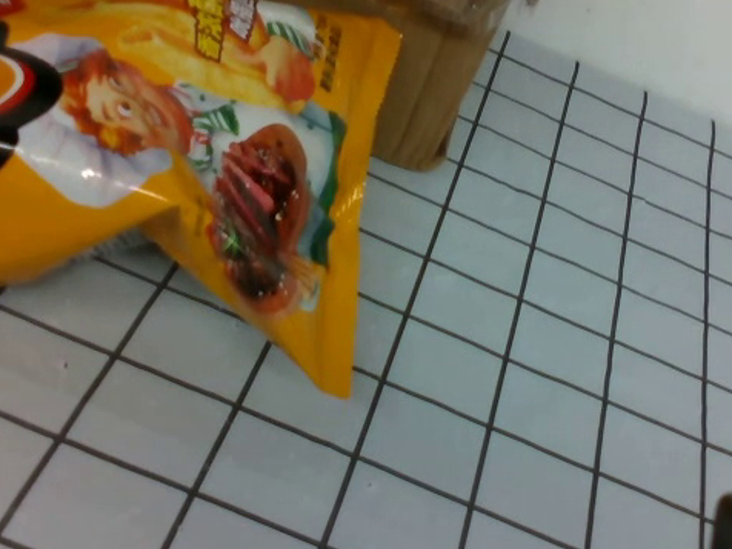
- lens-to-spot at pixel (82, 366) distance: 34 cm.
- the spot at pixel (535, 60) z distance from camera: 57 cm.
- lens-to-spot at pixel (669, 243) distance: 50 cm.
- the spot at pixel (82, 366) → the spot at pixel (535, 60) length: 35 cm.
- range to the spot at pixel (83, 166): 29 cm.
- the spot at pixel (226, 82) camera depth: 34 cm.
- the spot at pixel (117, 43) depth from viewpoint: 31 cm.
